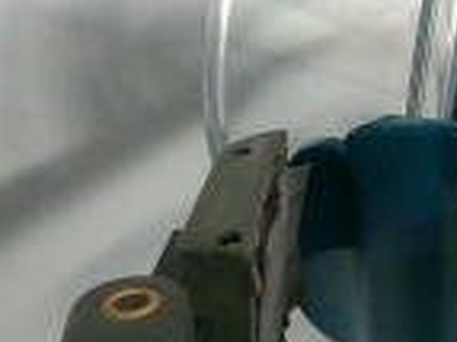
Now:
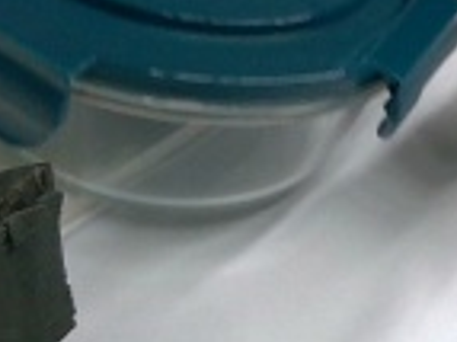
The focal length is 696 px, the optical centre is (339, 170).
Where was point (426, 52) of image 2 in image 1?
moved
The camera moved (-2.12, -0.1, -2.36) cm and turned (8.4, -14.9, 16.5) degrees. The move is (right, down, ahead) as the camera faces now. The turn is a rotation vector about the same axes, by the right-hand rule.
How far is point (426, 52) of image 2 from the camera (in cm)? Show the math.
Same point in image 1: it moved, so can't triangulate
Depth by eye ≈ 17.8 cm
